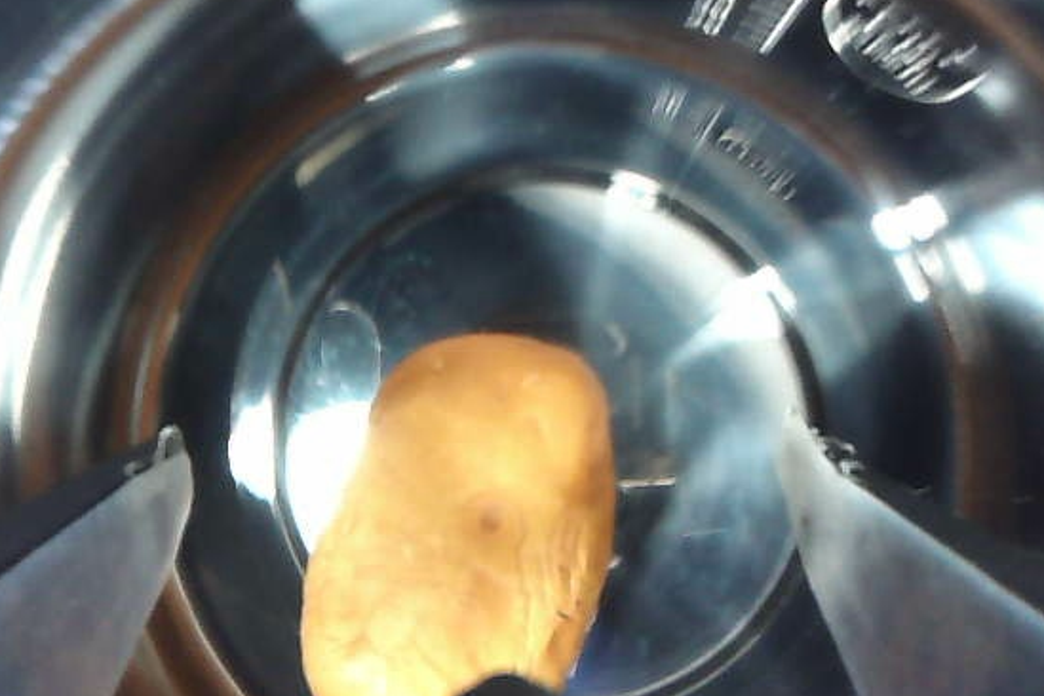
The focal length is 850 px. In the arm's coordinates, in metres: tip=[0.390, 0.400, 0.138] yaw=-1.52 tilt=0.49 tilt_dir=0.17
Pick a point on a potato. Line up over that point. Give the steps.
Potato: at (468, 541)
Where the gripper would land: (495, 448)
Error right in the picture ≈ -0.004 m
Error up in the picture ≈ -0.015 m
Picture right, in the arm's axes = (cos(yaw), sin(yaw)) = (cos(-1.52), sin(-1.52)) = (0.051, -0.999)
Picture up, in the arm's axes = (-sin(yaw), cos(yaw)) = (0.999, 0.051)
Move = error right × picture right + error up × picture up = -0.004 × (0.051, -0.999) + (-0.015) × (0.999, 0.051) = (-0.015, 0.003) m
Goal = tip + move = (0.390, 0.400) + (-0.015, 0.003) = (0.375, 0.403) m
Distance to move = √((-0.015)² + 0.003²) = 0.015 m
Lined up to begin with (within 0.02 m)? 0.015 < 0.02, so yes
